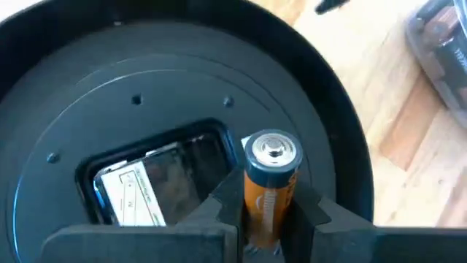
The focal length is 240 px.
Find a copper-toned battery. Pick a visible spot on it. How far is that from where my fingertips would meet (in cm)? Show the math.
Where the fingertips would meet: pixel (256, 175), depth ≈ 11.0 cm
Copper-toned battery: pixel (440, 26), depth ≈ 15.4 cm
Forward = object depth − fingertip depth = 15.4 − 11.0 = 4.4 cm
Right of the fingertips ≈ 12.5 cm
Down from the fingertips ≈ -8.9 cm
Total distance = √(forward² + right² + down²) = √(4.4² + 12.5² + (-8.9)²) = 16.0 cm
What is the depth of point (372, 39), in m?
0.17
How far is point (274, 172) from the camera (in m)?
0.06
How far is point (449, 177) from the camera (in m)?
0.18
